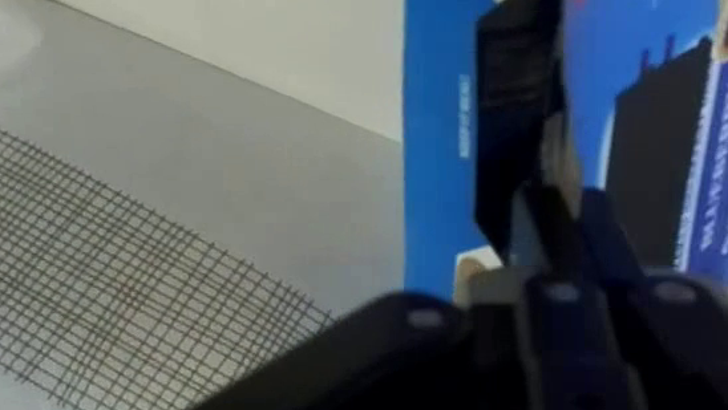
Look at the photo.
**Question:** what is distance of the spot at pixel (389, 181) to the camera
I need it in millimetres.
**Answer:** 375

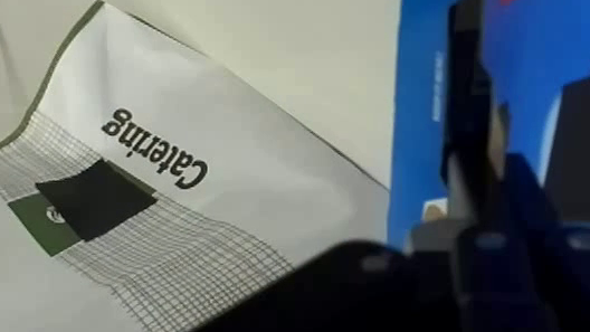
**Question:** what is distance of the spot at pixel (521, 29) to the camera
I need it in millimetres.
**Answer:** 158

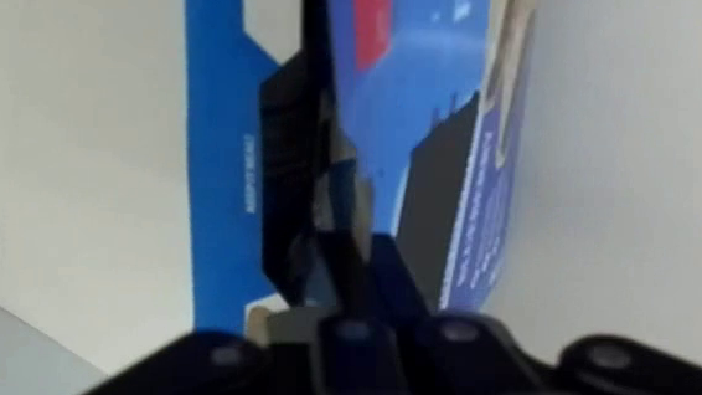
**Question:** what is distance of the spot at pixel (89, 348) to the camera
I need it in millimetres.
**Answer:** 428

